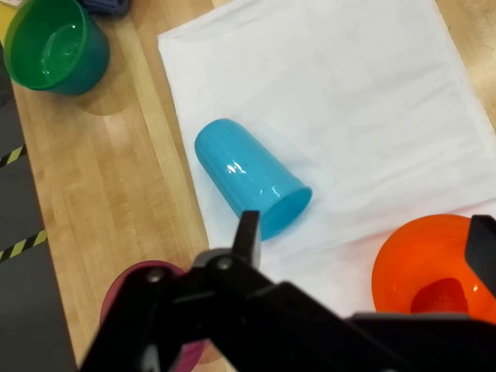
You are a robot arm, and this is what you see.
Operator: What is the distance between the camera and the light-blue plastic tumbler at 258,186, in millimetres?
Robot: Looks like 342 millimetres.
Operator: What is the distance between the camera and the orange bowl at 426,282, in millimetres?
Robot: Looks like 338 millimetres.
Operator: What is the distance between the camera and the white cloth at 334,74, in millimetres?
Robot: Looks like 410 millimetres.
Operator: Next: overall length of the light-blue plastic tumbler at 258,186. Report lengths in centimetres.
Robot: Around 13.1 centimetres long.
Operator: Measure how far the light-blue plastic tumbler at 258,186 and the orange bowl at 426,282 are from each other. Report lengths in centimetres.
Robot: Looks like 17.3 centimetres.
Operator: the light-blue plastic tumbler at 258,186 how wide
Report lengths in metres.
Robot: I'd estimate 0.062 metres.
